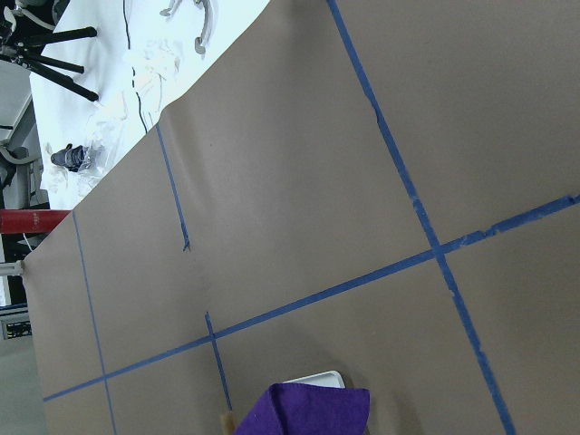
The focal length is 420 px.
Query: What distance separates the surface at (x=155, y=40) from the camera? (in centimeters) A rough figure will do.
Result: About 96 centimeters
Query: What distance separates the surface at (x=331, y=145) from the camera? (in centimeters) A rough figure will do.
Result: About 53 centimeters
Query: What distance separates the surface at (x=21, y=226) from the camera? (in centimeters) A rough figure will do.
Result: About 114 centimeters
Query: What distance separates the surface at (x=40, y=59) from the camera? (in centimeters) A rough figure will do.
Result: About 110 centimeters
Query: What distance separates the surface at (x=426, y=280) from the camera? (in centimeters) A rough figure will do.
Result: About 45 centimeters
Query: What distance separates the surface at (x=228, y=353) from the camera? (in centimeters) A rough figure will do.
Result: About 66 centimeters
